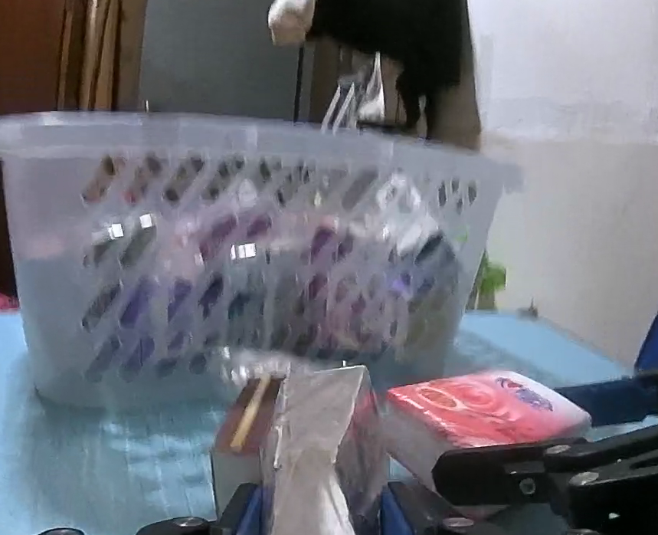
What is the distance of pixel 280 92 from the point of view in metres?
2.66

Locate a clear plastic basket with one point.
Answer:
[243,251]

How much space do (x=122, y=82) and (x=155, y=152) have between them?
2568mm

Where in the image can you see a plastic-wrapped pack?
(312, 481)

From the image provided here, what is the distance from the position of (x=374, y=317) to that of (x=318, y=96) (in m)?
2.51

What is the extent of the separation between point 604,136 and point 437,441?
2.941ft

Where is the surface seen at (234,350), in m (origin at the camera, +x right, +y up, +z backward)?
(-0.044, -0.038, -0.263)

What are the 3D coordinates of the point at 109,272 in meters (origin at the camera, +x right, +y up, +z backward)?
(-0.090, 0.000, -0.224)

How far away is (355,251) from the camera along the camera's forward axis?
27.4 centimetres

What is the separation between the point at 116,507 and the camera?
0.569ft

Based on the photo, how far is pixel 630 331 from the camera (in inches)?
32.89

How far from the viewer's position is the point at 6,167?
0.671 ft

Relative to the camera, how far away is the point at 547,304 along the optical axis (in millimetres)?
1046

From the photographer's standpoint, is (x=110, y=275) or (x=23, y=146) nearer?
(x=23, y=146)

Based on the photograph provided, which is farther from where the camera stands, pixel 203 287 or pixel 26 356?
pixel 26 356

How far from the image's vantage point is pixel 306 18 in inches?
45.09

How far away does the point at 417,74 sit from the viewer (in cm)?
128.7

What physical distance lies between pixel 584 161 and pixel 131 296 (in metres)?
0.92

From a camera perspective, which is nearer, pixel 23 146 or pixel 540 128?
pixel 23 146
